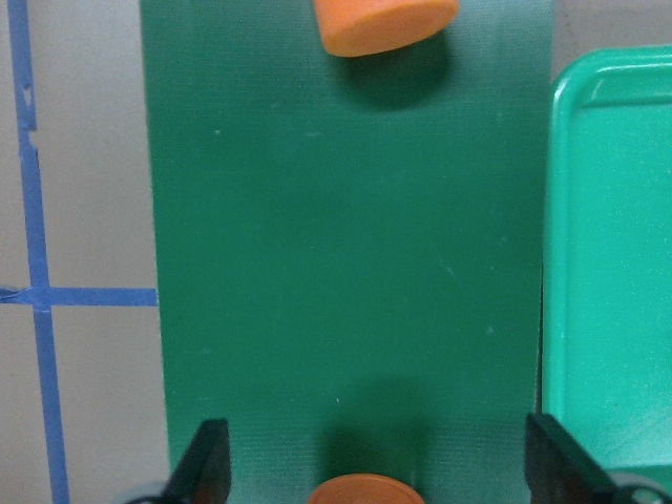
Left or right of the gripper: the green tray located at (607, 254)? right
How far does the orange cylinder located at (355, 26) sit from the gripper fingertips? 13.1 centimeters
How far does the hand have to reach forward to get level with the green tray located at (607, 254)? 10.2 centimeters
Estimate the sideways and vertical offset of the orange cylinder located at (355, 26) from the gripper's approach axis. 0.6 centimeters left, then 13.0 centimeters up
